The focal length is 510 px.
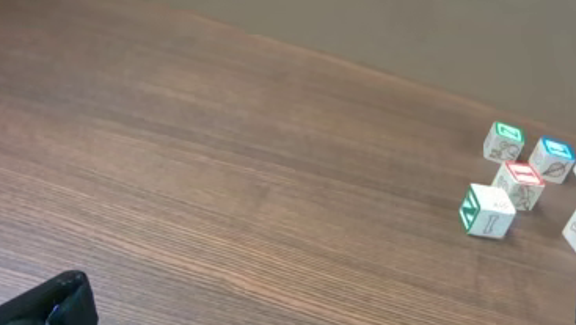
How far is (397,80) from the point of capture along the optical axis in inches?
23.74

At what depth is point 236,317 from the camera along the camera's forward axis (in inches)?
11.58

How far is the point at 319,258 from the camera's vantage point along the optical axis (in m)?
0.342

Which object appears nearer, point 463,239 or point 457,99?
point 463,239

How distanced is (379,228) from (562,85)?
0.352 meters

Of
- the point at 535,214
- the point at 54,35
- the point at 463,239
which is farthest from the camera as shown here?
the point at 54,35

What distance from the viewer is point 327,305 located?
31.2 cm

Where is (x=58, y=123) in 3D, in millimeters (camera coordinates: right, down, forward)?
(-171, -31, 404)

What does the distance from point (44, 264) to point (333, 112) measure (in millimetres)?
291

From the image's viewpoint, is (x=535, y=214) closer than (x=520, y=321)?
No

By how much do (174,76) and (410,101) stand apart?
254 mm

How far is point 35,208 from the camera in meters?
0.331

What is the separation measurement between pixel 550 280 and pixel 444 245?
0.082m

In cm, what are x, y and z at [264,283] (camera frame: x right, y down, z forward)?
(-1.3, 7.2, 31.7)

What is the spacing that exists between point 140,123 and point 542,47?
44.3 centimetres

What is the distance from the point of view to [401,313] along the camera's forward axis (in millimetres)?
317

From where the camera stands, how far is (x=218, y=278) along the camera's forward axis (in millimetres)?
314

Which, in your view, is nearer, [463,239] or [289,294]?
[289,294]

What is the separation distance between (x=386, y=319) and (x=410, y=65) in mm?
375

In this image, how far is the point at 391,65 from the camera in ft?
2.009

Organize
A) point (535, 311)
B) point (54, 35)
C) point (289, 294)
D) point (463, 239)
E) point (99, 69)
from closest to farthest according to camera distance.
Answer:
point (289, 294) < point (535, 311) < point (463, 239) < point (99, 69) < point (54, 35)

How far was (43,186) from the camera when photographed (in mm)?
349

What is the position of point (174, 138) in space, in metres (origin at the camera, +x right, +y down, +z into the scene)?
(-0.088, -0.020, 0.418)
